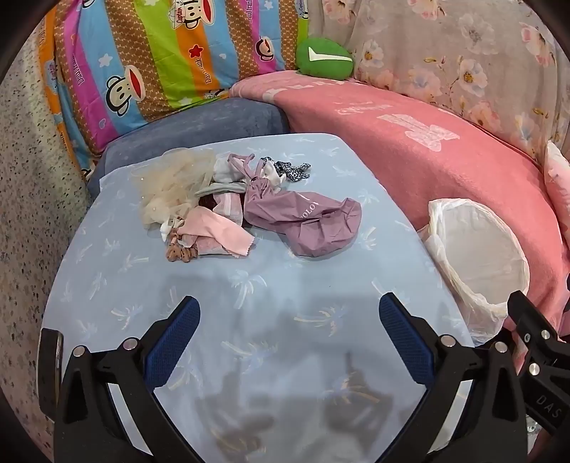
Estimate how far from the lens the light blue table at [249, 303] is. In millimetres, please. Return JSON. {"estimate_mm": 231}
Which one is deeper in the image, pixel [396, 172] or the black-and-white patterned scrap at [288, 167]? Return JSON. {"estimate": "pixel [396, 172]"}
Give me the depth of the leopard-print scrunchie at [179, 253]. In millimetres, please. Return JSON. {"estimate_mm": 263}
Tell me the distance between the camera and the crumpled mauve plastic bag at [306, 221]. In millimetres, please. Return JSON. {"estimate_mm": 256}
